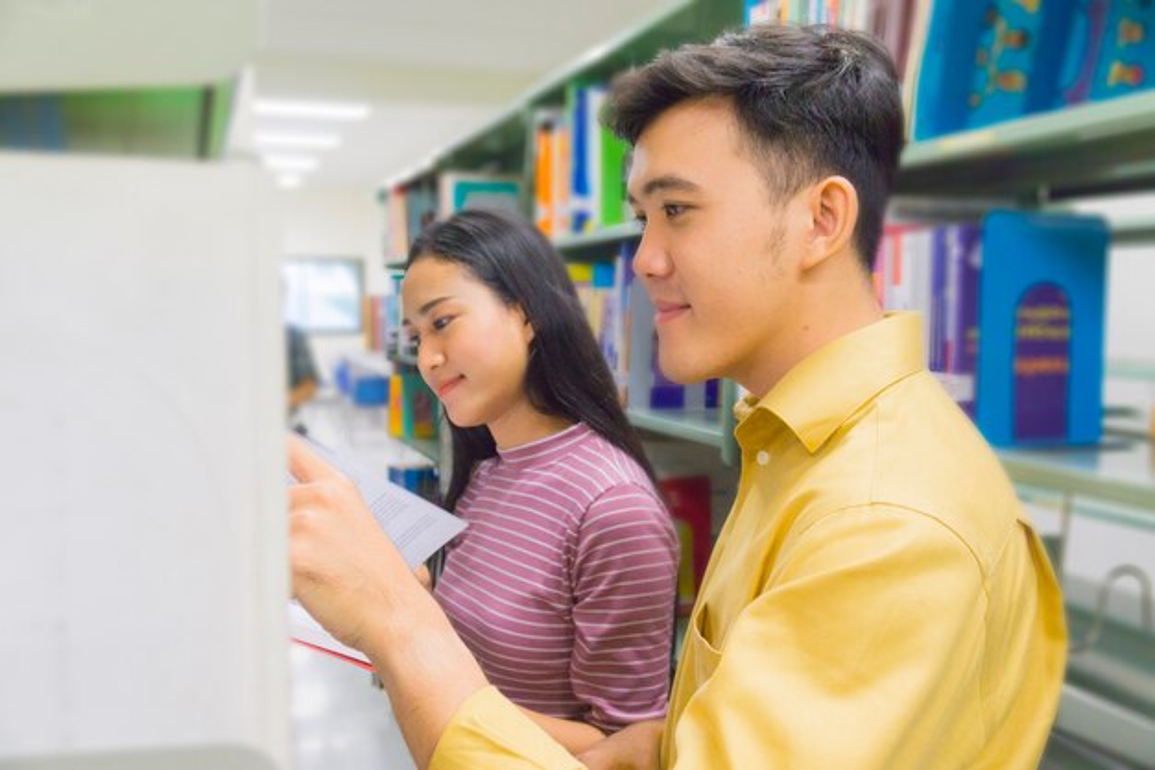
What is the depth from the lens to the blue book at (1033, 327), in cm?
103.1
